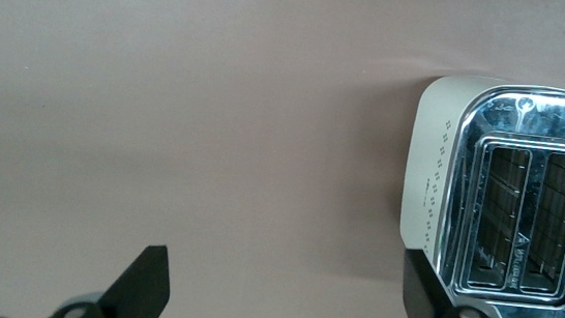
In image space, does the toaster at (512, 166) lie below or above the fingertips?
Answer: The toaster at (512, 166) appears above the fingertips in the image.
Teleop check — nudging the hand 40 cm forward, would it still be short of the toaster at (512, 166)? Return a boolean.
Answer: false
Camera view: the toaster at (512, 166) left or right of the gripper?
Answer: Should be right.
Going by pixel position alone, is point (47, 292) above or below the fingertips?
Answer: Point (47, 292) appears below the fingertips in the 2D image.
